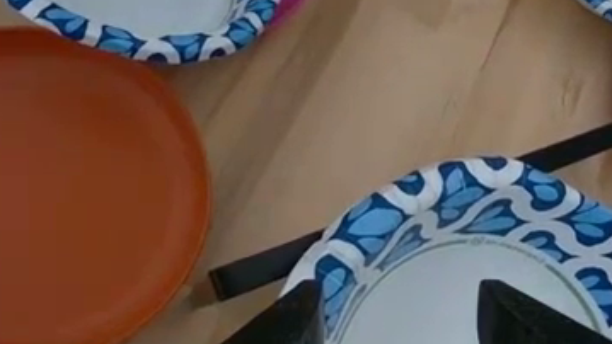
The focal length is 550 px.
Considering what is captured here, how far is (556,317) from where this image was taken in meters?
0.084

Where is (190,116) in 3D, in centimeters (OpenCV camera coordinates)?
(-7.3, -3.4, 36.4)

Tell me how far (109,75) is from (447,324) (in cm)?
26.3

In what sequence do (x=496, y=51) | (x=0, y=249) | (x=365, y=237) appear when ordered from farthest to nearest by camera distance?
(x=496, y=51)
(x=0, y=249)
(x=365, y=237)

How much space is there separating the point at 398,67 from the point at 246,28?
143mm

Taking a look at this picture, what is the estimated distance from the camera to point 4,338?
309 mm

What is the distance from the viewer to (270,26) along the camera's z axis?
1.365 ft

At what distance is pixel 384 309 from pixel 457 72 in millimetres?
282

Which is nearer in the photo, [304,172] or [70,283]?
[70,283]

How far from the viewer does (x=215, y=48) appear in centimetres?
32.5

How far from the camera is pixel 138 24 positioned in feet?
1.186

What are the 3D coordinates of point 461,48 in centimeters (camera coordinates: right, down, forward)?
(12.8, -10.1, 45.2)

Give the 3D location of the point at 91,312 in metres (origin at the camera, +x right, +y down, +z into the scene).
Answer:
(-0.123, 0.081, 0.324)

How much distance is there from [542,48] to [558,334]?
0.451 meters

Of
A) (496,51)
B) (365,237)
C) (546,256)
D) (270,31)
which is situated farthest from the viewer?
(496,51)

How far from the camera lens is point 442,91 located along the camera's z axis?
0.437m

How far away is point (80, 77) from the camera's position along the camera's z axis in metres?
0.364

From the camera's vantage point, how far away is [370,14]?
1.446 feet

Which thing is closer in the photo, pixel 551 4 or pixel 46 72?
pixel 46 72

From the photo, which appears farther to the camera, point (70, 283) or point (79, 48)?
point (79, 48)

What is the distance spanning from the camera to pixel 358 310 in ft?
0.687

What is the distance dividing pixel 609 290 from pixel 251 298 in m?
0.221

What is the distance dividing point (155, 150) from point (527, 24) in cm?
33.0
